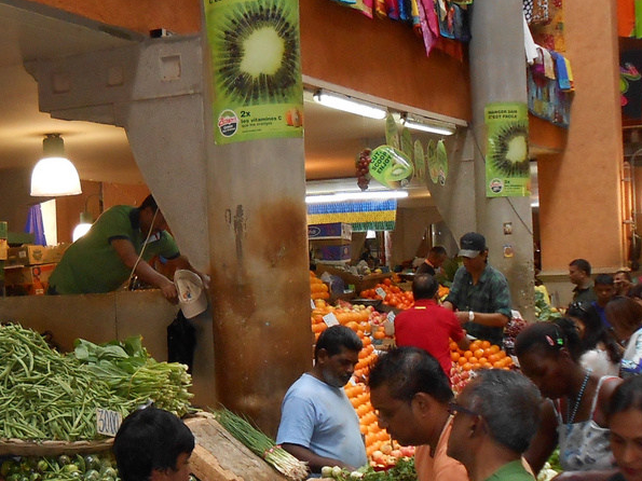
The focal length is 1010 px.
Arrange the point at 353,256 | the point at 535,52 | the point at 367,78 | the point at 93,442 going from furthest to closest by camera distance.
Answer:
1. the point at 353,256
2. the point at 535,52
3. the point at 367,78
4. the point at 93,442

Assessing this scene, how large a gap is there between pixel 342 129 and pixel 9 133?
4.54m

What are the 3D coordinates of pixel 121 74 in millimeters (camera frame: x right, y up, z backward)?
(-1513, 1253, -7562)

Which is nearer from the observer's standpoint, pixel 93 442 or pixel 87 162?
pixel 93 442

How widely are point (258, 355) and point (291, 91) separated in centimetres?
182

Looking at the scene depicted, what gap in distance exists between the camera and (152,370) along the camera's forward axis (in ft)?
19.4

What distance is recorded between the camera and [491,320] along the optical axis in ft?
34.0

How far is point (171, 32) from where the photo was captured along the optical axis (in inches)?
301

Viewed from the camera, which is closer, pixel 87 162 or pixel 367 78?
pixel 367 78

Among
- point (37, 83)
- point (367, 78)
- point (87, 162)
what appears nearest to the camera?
point (37, 83)

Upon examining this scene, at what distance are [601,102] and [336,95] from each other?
10419 mm

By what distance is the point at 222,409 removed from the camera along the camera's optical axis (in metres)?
6.58

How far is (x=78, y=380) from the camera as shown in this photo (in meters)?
5.28

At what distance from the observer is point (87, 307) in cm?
758

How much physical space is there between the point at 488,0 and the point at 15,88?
7791mm

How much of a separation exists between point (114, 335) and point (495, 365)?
4.33 m

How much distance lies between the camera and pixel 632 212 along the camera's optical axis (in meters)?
23.2

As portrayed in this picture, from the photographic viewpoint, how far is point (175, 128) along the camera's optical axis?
24.2 ft

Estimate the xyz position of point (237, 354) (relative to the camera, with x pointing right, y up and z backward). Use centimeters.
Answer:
(-58, -79, -692)

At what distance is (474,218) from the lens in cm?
1483

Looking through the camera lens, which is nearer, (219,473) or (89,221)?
(219,473)

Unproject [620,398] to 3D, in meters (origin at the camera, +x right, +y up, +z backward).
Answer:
(0.86, -0.47, -3.10)

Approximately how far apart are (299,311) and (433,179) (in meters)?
7.01
